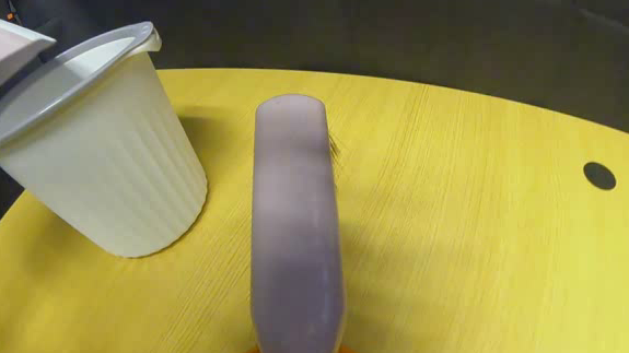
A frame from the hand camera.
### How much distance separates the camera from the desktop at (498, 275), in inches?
It's 12.1 inches away.

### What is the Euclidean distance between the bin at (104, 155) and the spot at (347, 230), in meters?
Estimated: 0.258 meters.

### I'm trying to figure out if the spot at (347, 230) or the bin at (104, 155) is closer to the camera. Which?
The nearer one is the bin at (104, 155).

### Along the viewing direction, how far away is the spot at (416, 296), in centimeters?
Looks like 30.8 centimeters.

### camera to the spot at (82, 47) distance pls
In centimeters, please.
I'd say 31.8 centimeters.

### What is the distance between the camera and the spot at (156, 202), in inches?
The camera is 13.2 inches from the spot at (156, 202).

